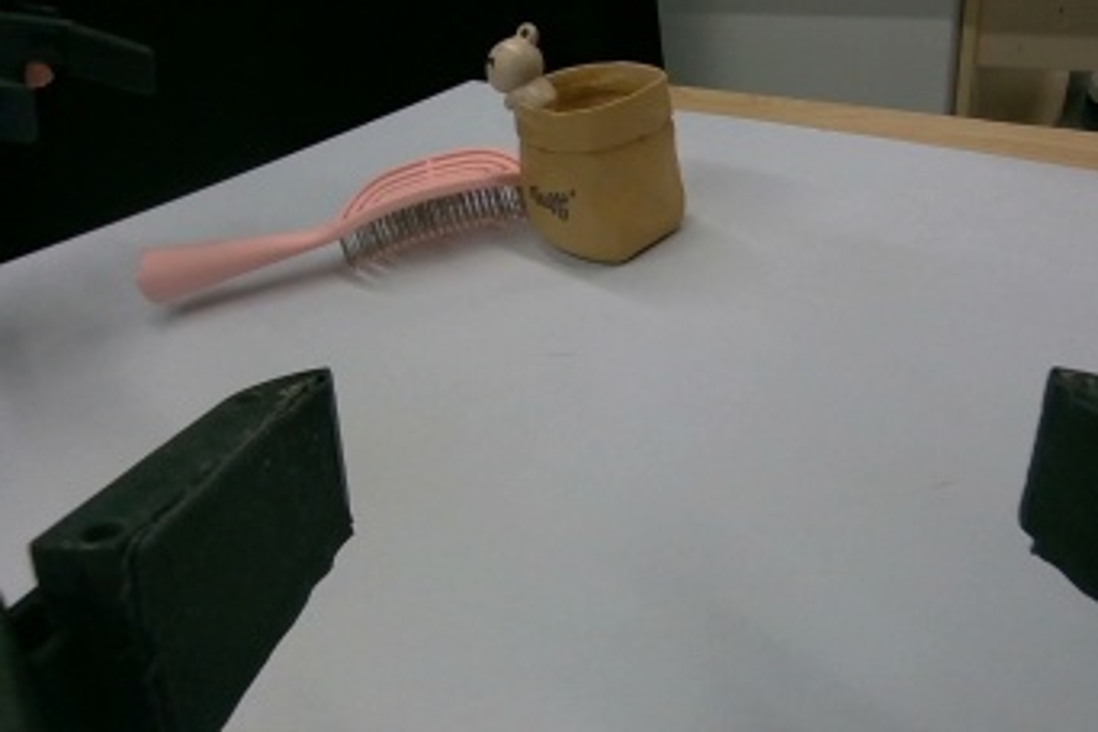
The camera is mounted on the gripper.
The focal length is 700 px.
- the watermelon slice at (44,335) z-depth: watermelon slice not found
- the pouch at (595,162) width estimate: 7.4 cm
